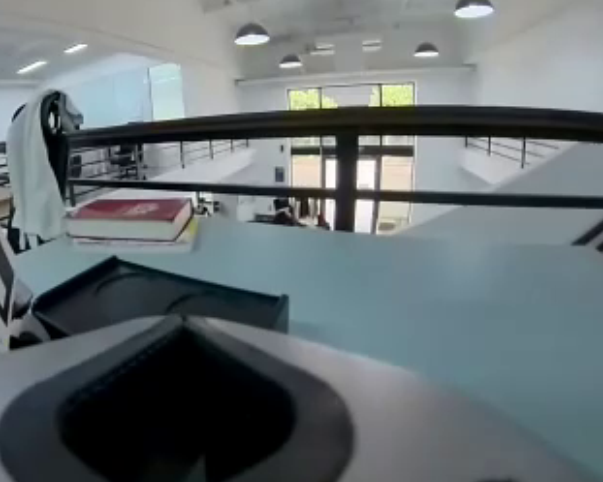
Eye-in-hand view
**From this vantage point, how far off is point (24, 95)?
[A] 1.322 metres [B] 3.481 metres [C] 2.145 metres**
[B] 3.481 metres

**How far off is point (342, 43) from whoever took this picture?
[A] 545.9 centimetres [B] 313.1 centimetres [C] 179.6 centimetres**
[A] 545.9 centimetres

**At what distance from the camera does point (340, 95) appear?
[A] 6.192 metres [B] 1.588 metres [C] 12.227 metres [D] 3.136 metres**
[A] 6.192 metres

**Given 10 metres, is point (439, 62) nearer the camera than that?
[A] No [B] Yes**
[B] Yes

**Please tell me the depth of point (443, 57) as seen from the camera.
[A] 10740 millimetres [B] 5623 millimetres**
[B] 5623 millimetres

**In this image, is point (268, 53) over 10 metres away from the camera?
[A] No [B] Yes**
[A] No

